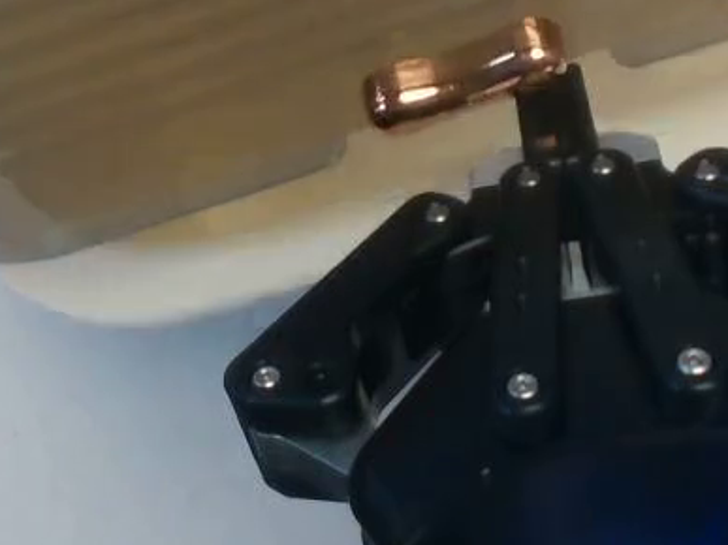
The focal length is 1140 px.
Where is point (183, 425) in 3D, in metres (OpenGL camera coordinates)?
(-0.079, -0.067, -0.504)

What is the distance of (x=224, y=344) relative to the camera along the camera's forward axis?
19.46 inches

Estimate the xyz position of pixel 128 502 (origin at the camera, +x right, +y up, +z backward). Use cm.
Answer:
(-10.4, -10.3, -51.4)

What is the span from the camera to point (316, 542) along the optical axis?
0.493 meters

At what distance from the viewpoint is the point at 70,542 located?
523 mm

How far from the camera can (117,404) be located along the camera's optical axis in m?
0.511

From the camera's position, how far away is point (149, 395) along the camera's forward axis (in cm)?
50.6

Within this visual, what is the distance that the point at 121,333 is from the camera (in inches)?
19.92

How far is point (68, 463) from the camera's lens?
0.519 meters

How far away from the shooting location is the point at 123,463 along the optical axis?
512 mm

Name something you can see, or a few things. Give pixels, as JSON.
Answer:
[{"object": "copper handle", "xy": [443, 89]}]
